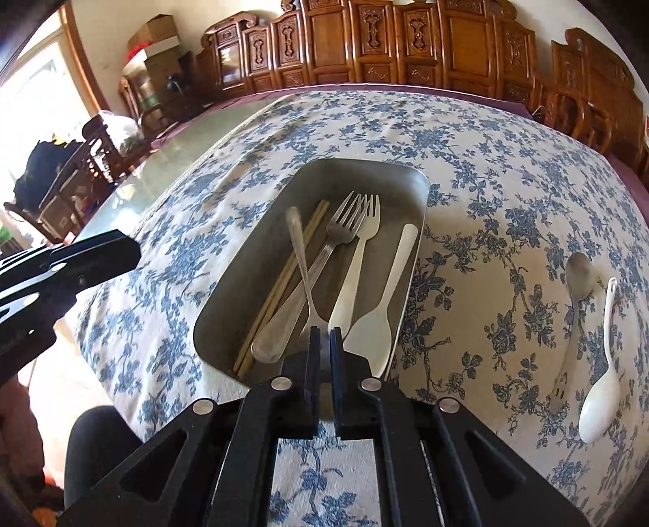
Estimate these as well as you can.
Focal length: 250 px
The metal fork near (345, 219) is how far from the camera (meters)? 0.232 m.
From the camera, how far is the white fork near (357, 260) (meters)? 0.211 m.
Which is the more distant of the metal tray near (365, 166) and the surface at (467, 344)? The metal tray near (365, 166).
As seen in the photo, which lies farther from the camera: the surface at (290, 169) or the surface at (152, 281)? The surface at (290, 169).
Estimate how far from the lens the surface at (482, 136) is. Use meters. 0.323 m.
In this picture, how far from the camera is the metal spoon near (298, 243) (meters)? 0.228 m.
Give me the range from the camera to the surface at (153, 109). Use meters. 1.094 m.
